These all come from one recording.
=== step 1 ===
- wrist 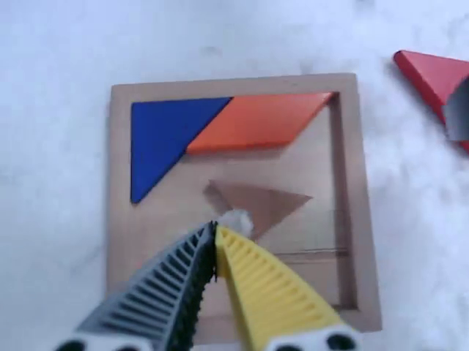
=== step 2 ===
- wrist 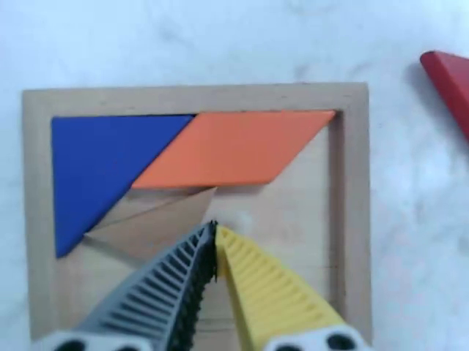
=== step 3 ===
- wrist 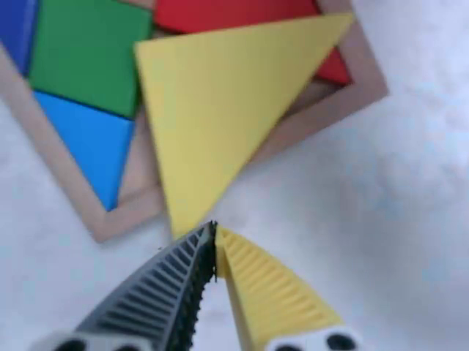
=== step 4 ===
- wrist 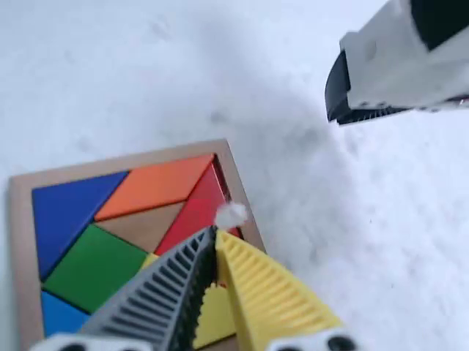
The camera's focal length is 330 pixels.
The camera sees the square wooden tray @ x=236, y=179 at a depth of 7.8 in.
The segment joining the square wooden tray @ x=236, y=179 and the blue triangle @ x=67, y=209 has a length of 3.6 in.
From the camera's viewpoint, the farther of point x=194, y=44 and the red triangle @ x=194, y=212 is point x=194, y=44.
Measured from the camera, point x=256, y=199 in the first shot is 6.3 in away.
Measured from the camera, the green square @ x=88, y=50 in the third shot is 4.4 in away.
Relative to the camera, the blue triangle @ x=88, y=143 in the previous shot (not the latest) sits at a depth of 4.7 in.
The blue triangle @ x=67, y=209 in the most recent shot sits 6.6 in from the camera.
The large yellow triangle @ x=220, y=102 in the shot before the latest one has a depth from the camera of 4.3 in.
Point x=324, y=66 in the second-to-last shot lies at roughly 4.5 in from the camera.
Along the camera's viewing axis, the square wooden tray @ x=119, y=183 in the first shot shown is 6.0 in out.
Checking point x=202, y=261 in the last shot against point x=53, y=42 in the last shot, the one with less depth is point x=202, y=261 in the last shot.
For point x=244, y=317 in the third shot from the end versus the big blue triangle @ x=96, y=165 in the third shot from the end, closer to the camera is point x=244, y=317 in the third shot from the end.
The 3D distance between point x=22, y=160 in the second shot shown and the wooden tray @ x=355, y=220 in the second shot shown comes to 4.8 in.
